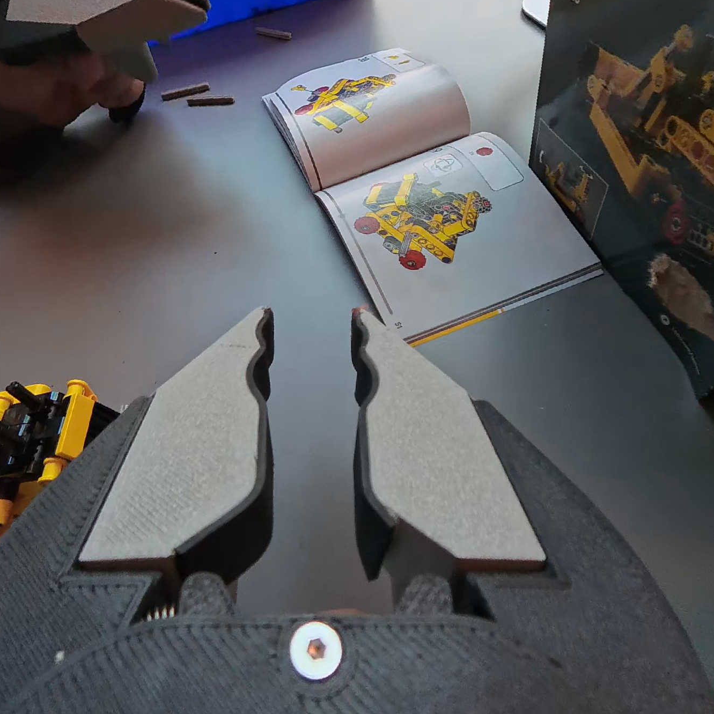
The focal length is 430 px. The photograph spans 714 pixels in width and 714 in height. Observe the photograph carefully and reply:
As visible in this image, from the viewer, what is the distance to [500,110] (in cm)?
27.7

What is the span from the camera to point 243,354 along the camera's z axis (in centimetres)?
10.6

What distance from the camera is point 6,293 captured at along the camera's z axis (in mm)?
238

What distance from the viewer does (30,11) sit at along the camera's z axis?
0.20m

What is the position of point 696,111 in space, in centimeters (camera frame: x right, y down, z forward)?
(9.5, -7.0, 13.4)

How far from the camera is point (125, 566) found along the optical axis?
60mm

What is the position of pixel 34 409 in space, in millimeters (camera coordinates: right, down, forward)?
(-116, 19, 142)

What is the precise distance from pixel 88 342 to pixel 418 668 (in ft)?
0.74

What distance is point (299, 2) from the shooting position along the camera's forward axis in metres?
0.39

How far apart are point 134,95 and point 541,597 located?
1.203 ft

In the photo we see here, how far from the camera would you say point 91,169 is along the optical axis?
294 millimetres

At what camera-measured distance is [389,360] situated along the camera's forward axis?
109mm

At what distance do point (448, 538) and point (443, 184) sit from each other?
199 mm

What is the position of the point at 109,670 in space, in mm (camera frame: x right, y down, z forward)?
(-28, 35, 45)

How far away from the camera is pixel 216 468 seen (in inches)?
2.97
